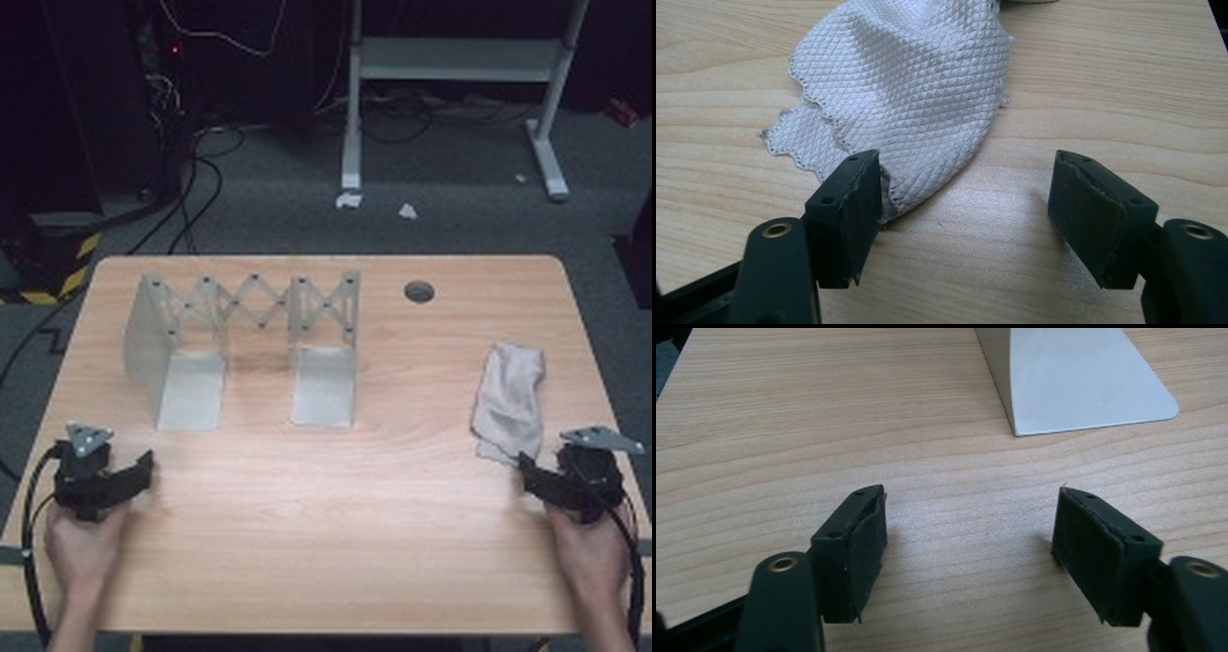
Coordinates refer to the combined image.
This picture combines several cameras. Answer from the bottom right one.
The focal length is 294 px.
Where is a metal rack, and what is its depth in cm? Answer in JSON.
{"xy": [1074, 378], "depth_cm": 15.1}
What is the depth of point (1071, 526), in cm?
8.3
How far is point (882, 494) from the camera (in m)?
0.090
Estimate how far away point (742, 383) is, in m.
0.148
